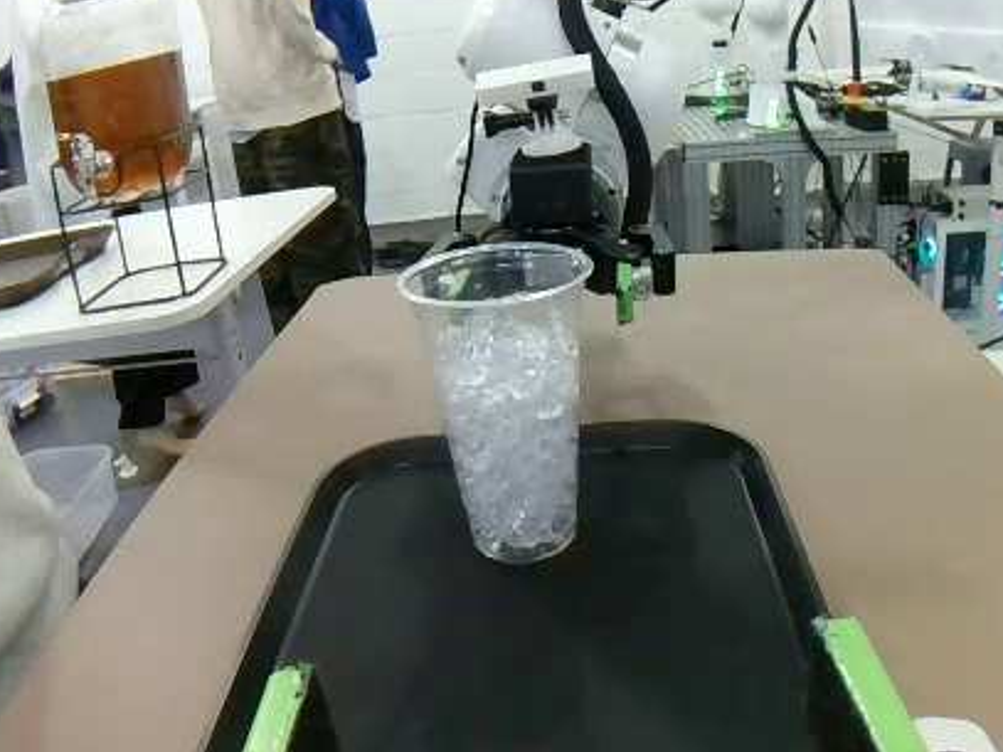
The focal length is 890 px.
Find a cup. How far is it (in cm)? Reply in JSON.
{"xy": [506, 398], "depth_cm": 40.8}
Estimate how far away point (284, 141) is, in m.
2.193
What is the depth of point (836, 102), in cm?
242.6
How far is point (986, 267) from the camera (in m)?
2.459
